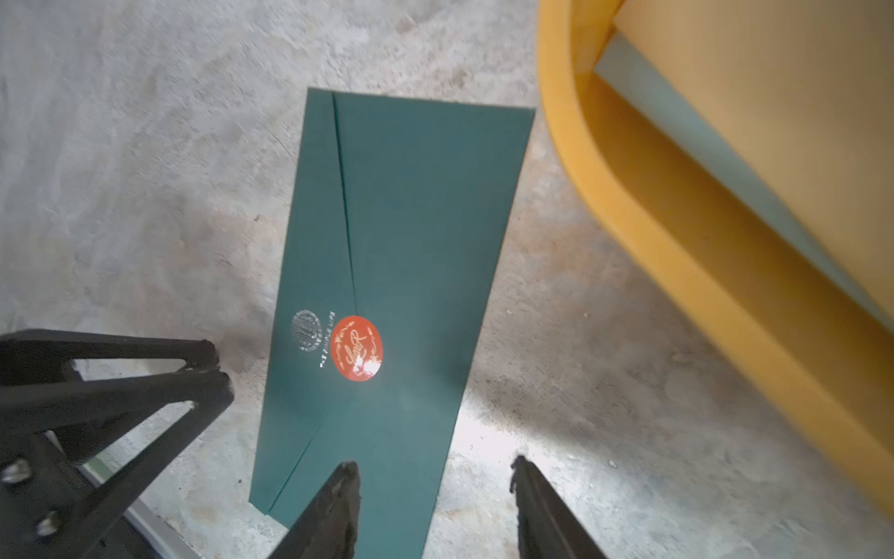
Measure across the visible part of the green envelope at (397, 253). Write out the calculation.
Physical size ≈ 18.2 cm
Edges: (361, 495), (421, 101)
Size in pixels = √((421 − 361)² + (495 − 101)²) = 399 px
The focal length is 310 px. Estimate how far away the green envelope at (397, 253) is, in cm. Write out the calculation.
Distance from the camera = focal length × physical size / size in pixels = 310 × 18.2 / 399 = 14.1 cm
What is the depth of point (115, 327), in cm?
23.2
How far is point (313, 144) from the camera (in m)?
0.16
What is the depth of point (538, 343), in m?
0.13
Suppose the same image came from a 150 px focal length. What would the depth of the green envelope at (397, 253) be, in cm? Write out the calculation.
Distance from the camera = focal length × physical size / size in pixels = 150 × 18.2 / 399 = 6.8 cm
